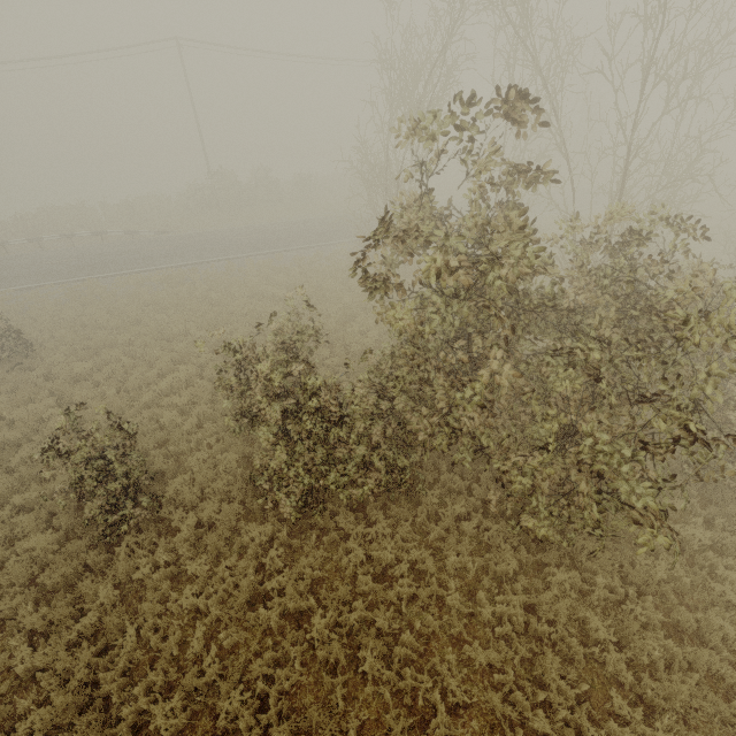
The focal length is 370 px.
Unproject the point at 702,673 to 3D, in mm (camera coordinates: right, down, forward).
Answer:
(5589, 5108, 6156)

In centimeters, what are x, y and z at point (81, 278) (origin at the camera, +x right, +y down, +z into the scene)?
(-1675, -520, 2148)

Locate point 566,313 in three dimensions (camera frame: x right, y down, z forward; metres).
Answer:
(3.69, -1.02, 6.85)

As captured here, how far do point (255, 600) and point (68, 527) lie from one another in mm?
5177

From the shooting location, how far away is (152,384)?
13.5m

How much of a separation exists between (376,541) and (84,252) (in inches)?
1115

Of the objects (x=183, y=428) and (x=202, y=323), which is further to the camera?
(x=202, y=323)

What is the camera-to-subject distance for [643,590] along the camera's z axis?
7332mm

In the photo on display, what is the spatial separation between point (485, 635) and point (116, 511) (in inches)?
346

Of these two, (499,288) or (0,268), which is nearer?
(499,288)

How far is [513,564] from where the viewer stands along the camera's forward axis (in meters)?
7.53

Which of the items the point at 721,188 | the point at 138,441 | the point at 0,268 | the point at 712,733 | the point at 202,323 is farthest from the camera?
the point at 721,188

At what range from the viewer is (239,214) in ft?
111

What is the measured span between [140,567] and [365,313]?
12.6m

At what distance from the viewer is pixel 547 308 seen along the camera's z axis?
23.1 feet

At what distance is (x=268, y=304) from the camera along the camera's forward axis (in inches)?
708

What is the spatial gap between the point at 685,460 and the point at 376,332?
1033cm

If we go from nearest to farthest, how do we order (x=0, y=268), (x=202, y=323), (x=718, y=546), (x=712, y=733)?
(x=712, y=733)
(x=718, y=546)
(x=202, y=323)
(x=0, y=268)

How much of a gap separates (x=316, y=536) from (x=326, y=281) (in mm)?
14023

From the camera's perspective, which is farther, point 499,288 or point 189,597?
point 189,597

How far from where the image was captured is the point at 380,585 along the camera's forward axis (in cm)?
746

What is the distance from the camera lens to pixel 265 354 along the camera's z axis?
9.04 m

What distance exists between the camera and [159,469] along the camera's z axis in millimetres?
10078
